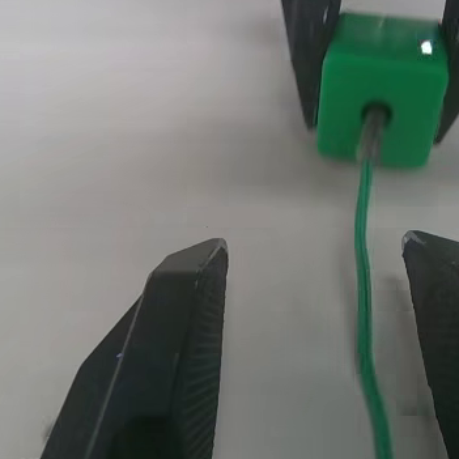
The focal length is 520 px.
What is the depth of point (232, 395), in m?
0.09
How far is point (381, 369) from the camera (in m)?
0.09
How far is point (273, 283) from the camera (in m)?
0.11
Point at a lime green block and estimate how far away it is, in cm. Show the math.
Position in the image: (389, 62)
Edge pixels: (322, 84), (442, 97)
Size in the image = √((442 - 322)² + (97 - 84)²) = 121 px
Actual size ≈ 2.6 cm
Distance from the camera = focal length · actual size / size in the image = 520 · 2.6 / 121 = 11.2 cm
